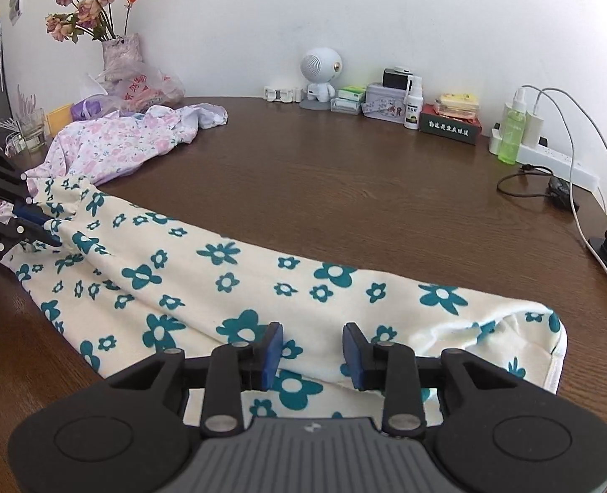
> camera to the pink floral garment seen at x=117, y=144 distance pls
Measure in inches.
16.1 in
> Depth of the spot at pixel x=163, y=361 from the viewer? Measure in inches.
3.1 in
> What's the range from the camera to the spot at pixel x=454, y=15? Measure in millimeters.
412 mm
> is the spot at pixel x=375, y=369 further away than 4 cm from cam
Yes
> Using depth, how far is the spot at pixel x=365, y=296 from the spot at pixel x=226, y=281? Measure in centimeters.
8.4 cm
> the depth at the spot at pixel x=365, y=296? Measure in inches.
7.1 in
